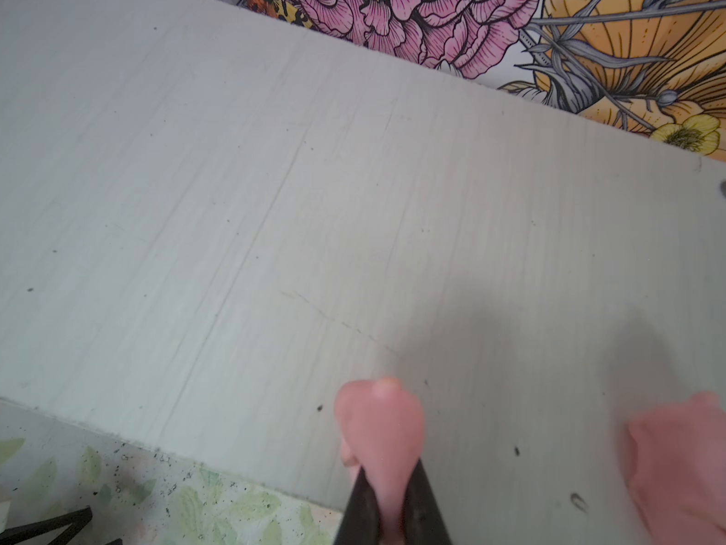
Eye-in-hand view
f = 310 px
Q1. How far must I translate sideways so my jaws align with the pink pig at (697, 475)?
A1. Just about 9.2 cm to the right.

